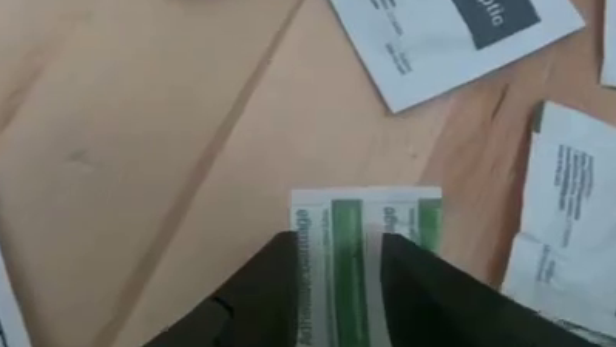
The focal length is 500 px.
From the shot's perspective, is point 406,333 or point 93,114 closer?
point 406,333

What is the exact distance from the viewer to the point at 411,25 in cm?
12.2

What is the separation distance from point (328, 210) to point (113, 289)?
0.049 metres

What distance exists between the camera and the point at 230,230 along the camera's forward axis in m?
0.110

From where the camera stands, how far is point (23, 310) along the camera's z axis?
10.3 cm

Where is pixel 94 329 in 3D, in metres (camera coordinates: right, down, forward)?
(-0.044, 0.032, 0.104)

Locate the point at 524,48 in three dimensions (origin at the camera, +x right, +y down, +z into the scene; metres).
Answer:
(0.053, -0.031, 0.125)

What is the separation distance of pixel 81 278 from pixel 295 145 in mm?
54

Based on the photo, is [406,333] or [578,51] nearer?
[406,333]

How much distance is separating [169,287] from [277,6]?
0.226ft

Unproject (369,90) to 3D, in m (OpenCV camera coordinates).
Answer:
(0.014, -0.020, 0.119)

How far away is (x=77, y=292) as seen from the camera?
0.343 ft

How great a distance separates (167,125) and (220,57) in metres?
0.020

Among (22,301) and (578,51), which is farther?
(578,51)

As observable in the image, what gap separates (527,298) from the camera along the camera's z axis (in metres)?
0.116

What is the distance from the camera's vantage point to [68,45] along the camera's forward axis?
0.112 meters

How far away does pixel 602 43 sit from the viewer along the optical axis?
0.129 metres

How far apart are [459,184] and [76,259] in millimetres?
87

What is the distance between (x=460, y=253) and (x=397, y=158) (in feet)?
0.085

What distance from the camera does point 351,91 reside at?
11.8 centimetres

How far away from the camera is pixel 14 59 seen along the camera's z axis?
0.360 feet
